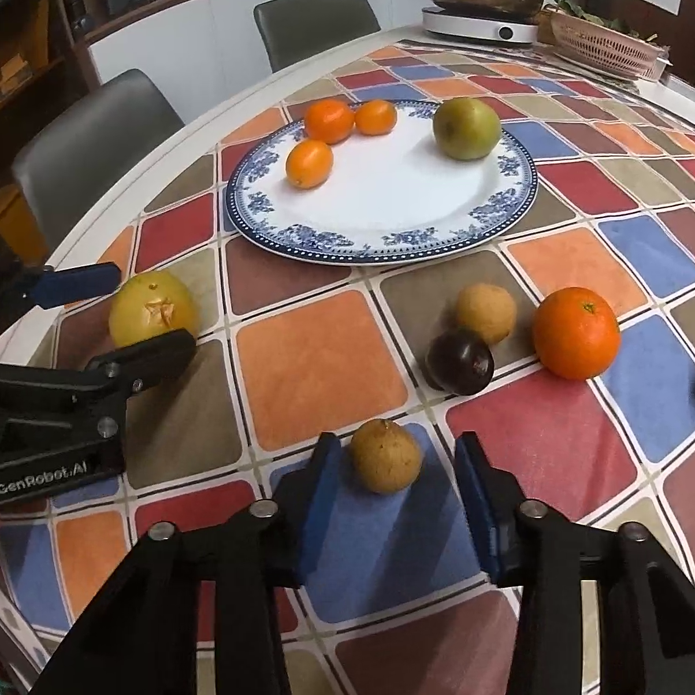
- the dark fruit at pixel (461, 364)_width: 24 millimeters
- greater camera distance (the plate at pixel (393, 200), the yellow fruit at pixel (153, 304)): the plate
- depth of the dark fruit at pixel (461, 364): 130 millimeters
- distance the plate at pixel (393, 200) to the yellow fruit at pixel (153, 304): 151 millimeters
